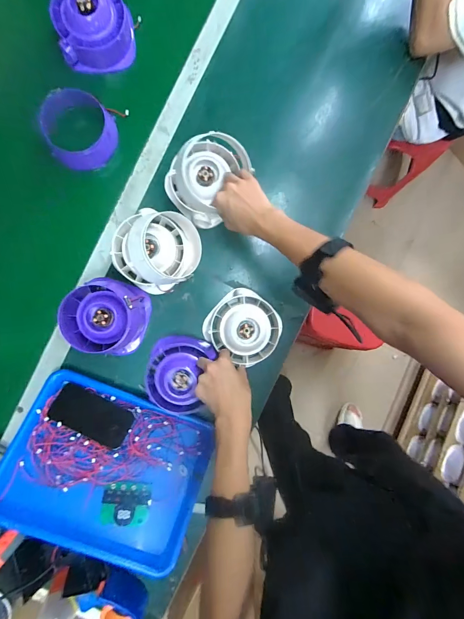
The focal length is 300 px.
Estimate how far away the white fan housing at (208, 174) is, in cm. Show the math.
Edge pixels: (233, 137), (183, 214)
Real size ≈ 16.6 cm
Size in pixels = √((233 − 183)² + (214 − 137)²) = 92 px
Depth = focal length × real size / size in pixels = 300 × 16.6 / 92 = 54.1 cm
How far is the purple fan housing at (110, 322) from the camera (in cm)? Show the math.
Edge pixels: (57, 315), (150, 315)
Real size ≈ 16.7 cm
Size in pixels = 150 − 57 = 93 px
Depth = focal length × real size / size in pixels = 300 × 16.7 / 93 = 53.9 cm
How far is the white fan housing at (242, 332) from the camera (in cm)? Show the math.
Edge pixels: (217, 304), (272, 353)
Real size ≈ 14.1 cm
Size in pixels = √((272 − 217)² + (353 − 304)²) = 74 px
Depth = focal length × real size / size in pixels = 300 × 14.1 / 74 = 57.2 cm
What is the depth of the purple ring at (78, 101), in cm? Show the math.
Edge pixels: (76, 88), (76, 171)
Real size ≈ 15.2 cm
Size in pixels = 171 − 88 = 83 px
Depth = focal length × real size / size in pixels = 300 × 15.2 / 83 = 54.9 cm
